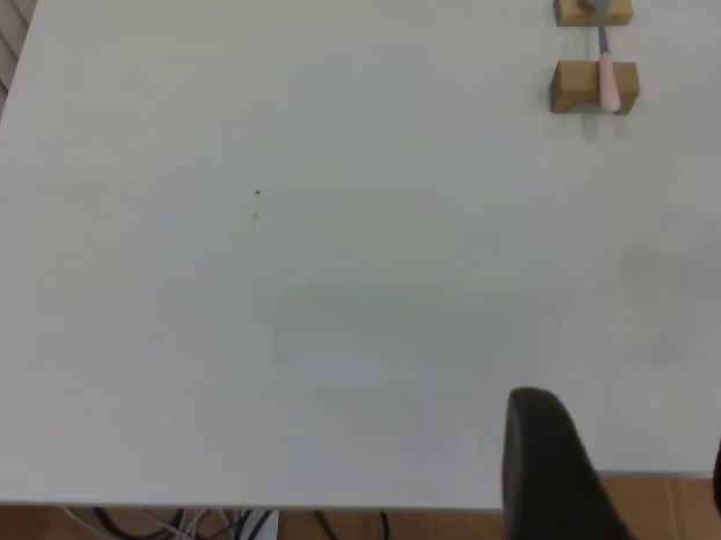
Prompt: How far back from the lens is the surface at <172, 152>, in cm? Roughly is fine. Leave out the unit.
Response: 57

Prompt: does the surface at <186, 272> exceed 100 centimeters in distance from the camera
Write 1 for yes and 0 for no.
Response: 0

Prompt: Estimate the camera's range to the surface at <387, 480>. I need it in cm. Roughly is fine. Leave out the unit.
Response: 45

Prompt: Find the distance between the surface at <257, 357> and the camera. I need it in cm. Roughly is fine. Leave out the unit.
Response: 49

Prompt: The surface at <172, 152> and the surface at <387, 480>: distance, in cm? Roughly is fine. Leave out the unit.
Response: 30

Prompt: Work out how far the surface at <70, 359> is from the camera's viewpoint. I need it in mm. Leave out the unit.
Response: 495

